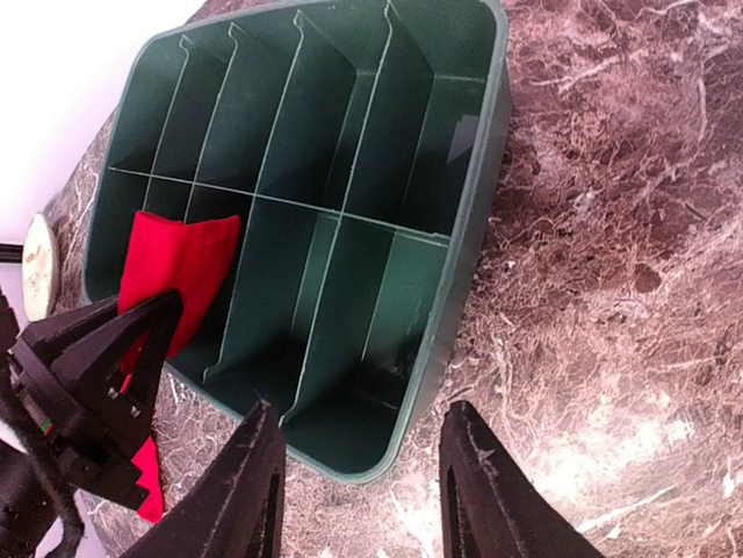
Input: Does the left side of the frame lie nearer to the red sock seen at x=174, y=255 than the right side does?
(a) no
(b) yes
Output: (b) yes
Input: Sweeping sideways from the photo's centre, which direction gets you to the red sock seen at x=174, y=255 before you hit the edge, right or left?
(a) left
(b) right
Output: (a) left
